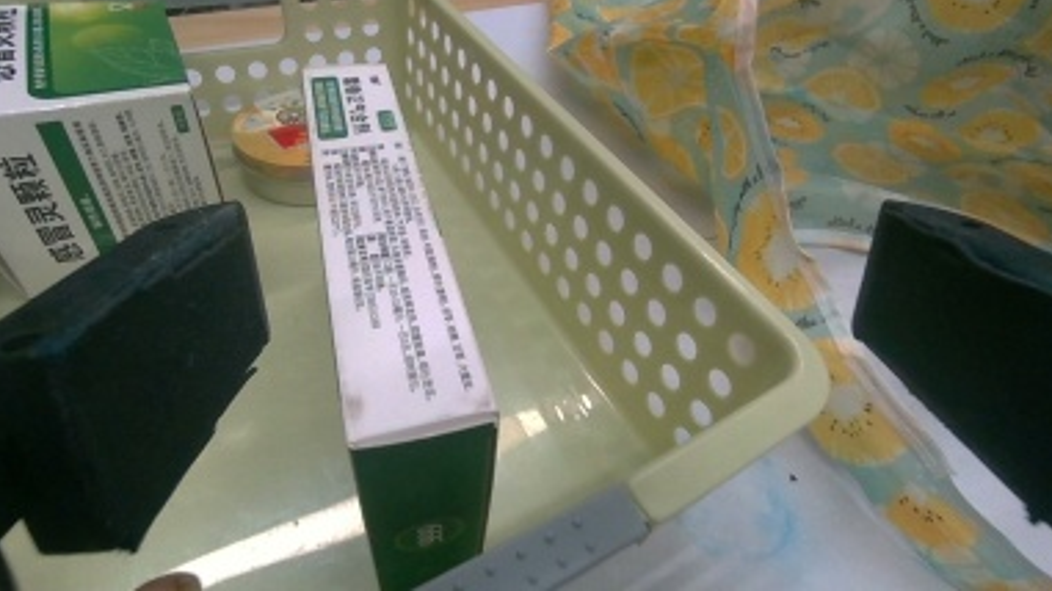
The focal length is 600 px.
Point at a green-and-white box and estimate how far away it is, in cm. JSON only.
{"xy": [75, 150], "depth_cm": 20.1}
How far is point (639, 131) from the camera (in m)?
0.35
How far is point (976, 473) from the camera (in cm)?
22.7
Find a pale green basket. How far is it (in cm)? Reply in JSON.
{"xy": [658, 374], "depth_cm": 19.8}
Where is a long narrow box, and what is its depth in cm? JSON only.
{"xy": [415, 382], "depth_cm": 11.5}
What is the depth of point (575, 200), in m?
0.22
